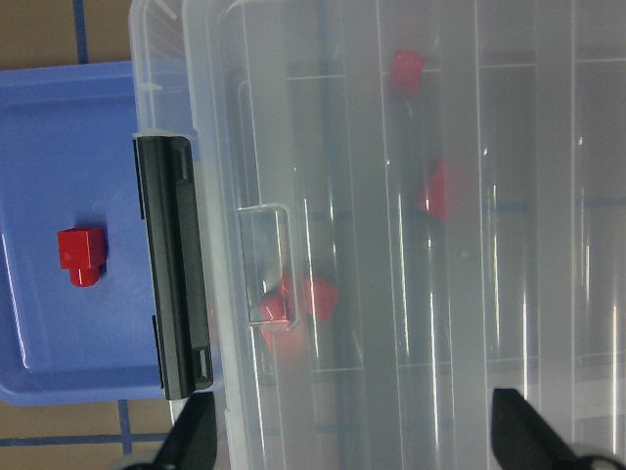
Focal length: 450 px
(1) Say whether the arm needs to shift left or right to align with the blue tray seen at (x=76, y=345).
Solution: The blue tray seen at (x=76, y=345)? left.
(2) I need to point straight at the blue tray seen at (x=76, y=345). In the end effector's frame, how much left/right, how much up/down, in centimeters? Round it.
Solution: It's 27 centimeters to the left and 10 centimeters down.
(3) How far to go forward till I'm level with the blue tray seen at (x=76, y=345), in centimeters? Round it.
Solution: That'd be 31 centimeters.
